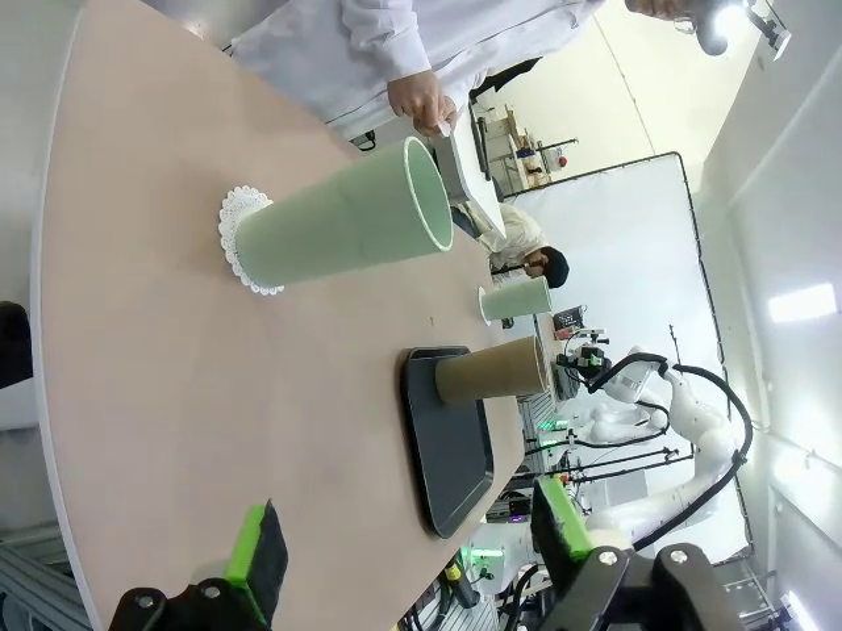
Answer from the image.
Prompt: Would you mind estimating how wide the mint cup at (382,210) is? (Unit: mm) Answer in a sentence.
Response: The width across the mint cup at (382,210) works out to 70 millimeters.

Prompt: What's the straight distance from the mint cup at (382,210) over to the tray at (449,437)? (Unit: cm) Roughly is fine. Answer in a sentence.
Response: The real-world distance between the mint cup at (382,210) and the tray at (449,437) is approximately 48 centimeters.

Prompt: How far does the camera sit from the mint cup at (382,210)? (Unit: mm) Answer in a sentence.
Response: Along the camera's viewing axis, the mint cup at (382,210) is 307 millimeters out.

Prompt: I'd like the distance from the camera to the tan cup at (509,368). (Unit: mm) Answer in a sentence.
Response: Along the camera's viewing axis, the tan cup at (509,368) is 658 millimeters out.

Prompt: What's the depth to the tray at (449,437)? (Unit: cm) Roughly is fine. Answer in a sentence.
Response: The depth of the tray at (449,437) is 71 centimeters.

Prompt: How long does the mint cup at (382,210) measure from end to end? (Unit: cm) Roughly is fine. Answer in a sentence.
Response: From one end to the other, the mint cup at (382,210) is roughly 17 centimeters.

